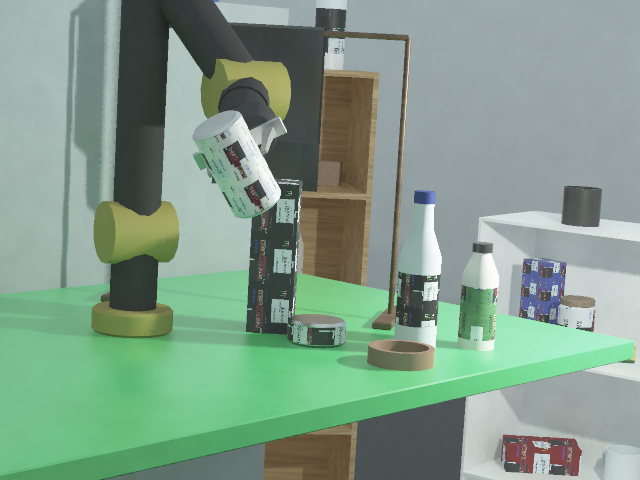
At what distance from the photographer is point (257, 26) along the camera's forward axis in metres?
2.23

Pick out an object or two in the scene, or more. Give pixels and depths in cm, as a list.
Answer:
- bottle (478, 300): 203.9 cm

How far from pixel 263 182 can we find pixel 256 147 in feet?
0.14

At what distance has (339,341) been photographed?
2013 mm

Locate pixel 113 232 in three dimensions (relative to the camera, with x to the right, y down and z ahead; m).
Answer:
(-0.290, -0.011, 1.976)

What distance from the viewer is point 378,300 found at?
95.62 inches

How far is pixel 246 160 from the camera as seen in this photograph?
170.4cm

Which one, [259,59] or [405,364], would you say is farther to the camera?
[259,59]

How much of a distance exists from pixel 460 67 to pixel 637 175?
929 millimetres

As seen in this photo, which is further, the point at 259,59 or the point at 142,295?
the point at 259,59

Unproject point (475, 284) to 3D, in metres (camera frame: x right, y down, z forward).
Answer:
(0.226, 0.065, 2.038)

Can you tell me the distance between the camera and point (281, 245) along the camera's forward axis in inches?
81.35

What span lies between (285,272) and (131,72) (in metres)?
0.37

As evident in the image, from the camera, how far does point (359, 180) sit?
11.384ft

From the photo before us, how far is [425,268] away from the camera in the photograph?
1.98m

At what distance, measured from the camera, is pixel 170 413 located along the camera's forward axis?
159.8cm

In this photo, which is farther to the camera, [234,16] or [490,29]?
[490,29]

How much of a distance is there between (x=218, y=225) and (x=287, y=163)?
39.5 centimetres
